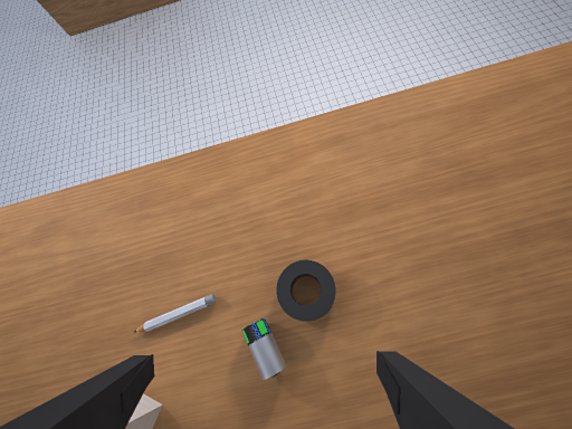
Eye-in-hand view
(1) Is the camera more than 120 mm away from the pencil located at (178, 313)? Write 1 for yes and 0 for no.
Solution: 1
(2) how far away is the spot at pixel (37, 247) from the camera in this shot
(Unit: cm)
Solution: Maybe 36.8 cm.
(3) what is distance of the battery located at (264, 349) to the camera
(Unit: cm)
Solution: It's about 25.7 cm away.
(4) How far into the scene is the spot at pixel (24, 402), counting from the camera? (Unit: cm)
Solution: Around 29.8 cm.
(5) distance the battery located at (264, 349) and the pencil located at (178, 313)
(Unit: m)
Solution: Roughly 0.107 m in a straight line.
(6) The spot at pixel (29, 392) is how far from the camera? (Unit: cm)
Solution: 30.1 cm from the camera.
